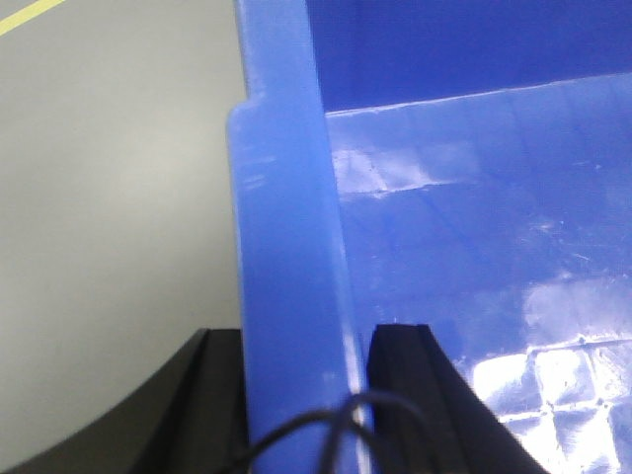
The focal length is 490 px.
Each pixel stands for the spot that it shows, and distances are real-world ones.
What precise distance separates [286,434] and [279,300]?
0.071 ft

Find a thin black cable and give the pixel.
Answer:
(298, 419)

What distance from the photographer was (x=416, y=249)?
0.266 m

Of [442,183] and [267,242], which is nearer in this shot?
[267,242]

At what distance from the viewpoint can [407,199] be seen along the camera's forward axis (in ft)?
0.902

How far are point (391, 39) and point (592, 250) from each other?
15.8 centimetres

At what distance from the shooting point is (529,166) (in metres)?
0.284

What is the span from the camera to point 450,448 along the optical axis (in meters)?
0.071

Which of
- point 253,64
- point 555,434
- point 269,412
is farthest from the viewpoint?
point 555,434

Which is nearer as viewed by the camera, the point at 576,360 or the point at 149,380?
the point at 149,380

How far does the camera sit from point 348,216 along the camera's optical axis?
270 millimetres

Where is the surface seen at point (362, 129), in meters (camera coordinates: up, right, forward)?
(0.051, 0.035, 0.289)

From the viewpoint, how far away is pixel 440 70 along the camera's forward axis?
266 millimetres

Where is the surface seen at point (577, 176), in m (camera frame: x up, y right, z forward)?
(0.022, 0.156, 0.281)

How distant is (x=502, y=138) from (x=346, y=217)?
0.106 m

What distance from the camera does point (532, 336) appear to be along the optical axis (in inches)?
9.96

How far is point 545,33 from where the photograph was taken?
25.2 centimetres

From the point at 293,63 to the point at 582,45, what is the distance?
228mm
